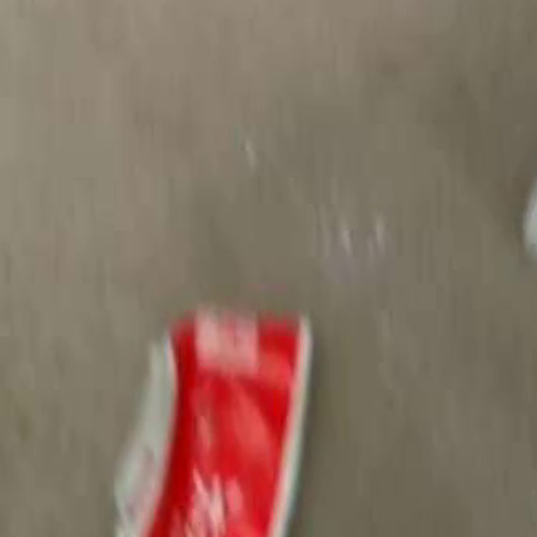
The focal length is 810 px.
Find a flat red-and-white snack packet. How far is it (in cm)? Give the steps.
Location: (222, 491)
Edges: (116, 485), (291, 515)
Span in the image = √((291 − 116)² + (515 − 485)²) = 178 px
Actual span ≈ 10.0 cm
Distance = focal length × actual span / span in the image = 810 × 10.0 / 178 = 45.5 cm
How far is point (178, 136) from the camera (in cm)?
57.0
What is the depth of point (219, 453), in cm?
46.2
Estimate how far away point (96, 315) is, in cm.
55.5
